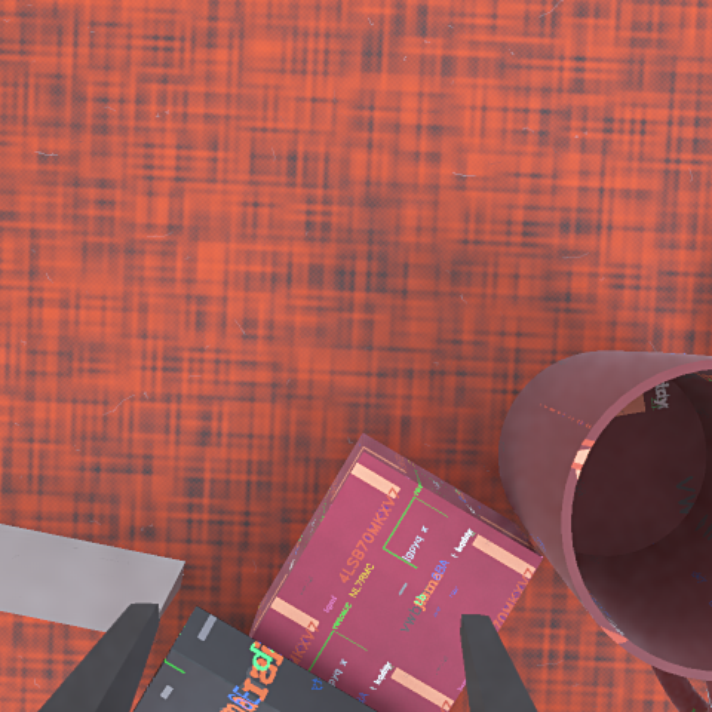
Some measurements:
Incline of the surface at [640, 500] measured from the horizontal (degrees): 0
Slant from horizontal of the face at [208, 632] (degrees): 47
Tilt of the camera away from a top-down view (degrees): 3
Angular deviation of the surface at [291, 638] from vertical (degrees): 90
